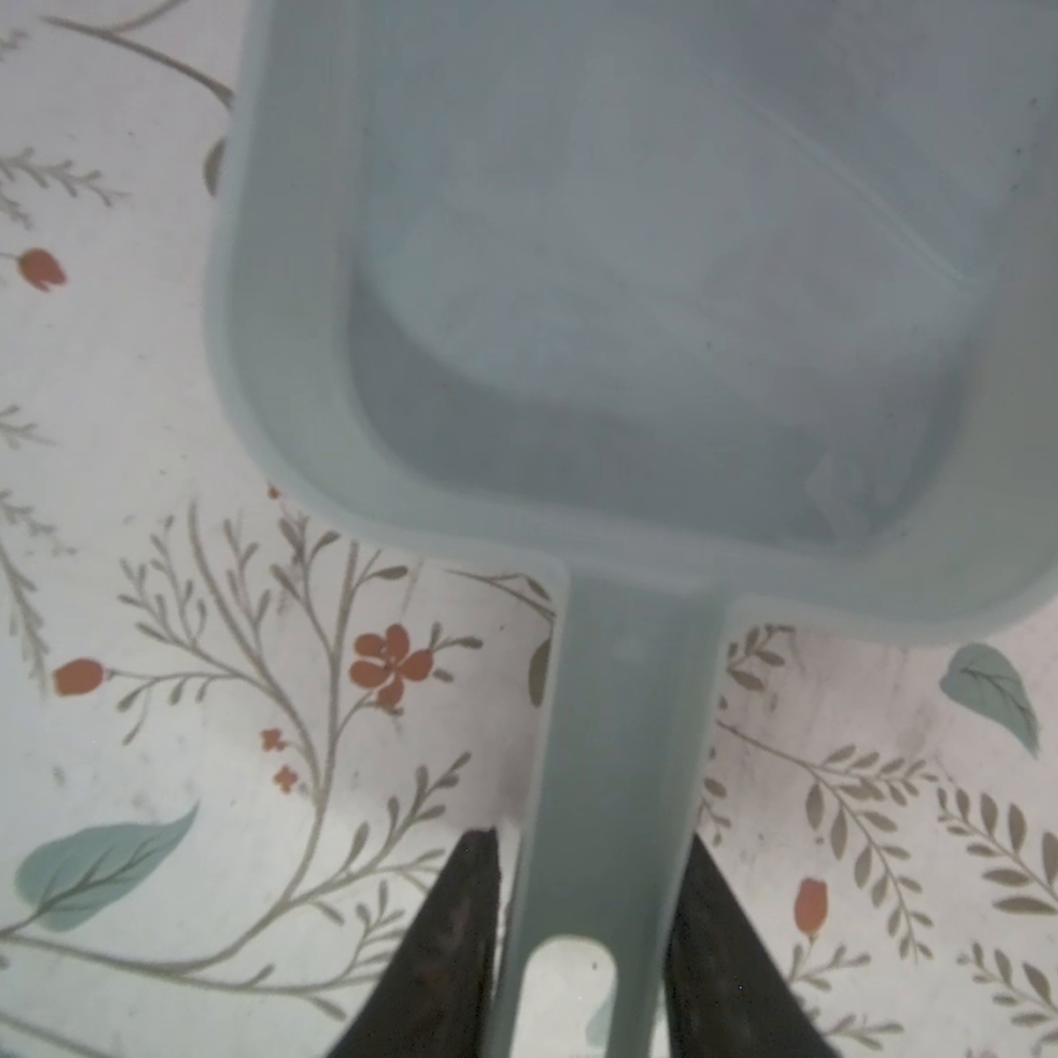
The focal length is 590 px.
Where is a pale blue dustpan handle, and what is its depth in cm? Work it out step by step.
Position in the image: (590, 857)
Edges: (527, 815), (688, 844)
Span in pixels = √((688 − 527)² + (844 − 815)²) = 164 px
True span ≈ 2.2 cm
Distance from the camera = focal length × true span / span in pixels = 590 × 2.2 / 164 = 7.9 cm
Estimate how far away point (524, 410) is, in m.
0.099
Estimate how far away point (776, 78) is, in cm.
9.5
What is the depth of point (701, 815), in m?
0.105
